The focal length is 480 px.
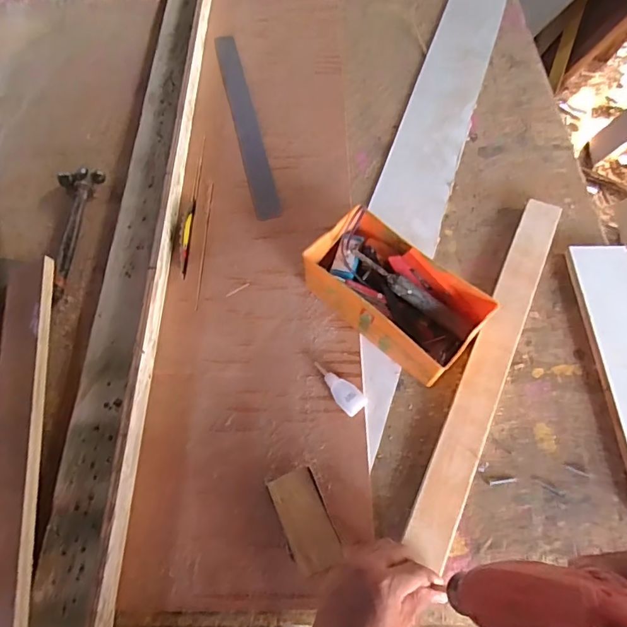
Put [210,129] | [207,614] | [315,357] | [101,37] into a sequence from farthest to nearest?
[101,37] > [210,129] > [315,357] > [207,614]

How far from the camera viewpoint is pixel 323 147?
2.795 ft

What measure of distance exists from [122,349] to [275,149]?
0.435m

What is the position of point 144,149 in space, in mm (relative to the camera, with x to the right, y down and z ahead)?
(-294, -285, 836)

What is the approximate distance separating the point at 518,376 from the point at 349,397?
0.758ft

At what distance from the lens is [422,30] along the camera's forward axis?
98.5 cm

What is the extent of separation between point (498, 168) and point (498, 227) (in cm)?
12.5

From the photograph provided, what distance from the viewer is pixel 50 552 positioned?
54.2cm

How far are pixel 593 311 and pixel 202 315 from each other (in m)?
0.552

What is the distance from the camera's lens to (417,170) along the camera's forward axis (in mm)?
815

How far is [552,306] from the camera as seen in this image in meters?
0.689

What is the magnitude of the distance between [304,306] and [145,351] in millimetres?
228

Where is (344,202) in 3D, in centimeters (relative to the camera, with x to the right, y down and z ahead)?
(5.0, -18.4, 79.2)

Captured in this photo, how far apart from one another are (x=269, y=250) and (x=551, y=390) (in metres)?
0.446

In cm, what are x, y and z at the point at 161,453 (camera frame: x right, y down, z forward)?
(-19.0, 17.5, 60.0)

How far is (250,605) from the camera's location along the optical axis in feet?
1.737

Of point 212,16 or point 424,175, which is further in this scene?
point 212,16

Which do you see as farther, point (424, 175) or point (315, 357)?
point (424, 175)

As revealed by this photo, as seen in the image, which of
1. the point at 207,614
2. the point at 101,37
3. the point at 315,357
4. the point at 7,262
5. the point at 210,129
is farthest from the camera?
the point at 101,37

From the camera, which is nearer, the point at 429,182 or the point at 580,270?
the point at 580,270

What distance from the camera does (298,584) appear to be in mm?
529

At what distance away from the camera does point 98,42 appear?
1.000 meters

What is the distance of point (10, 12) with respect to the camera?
1.092 meters
